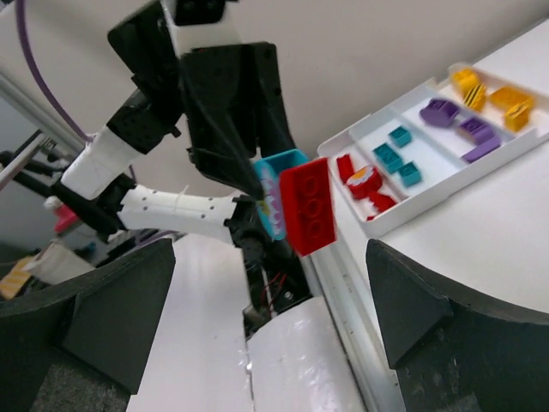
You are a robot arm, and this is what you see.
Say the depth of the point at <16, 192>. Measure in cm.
220.2
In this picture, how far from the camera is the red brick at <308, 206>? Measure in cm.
22.0
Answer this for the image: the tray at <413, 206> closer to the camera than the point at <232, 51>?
No.
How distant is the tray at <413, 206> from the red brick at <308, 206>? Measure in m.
0.347
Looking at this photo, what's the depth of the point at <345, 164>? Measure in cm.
67.4
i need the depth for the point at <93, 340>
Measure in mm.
88
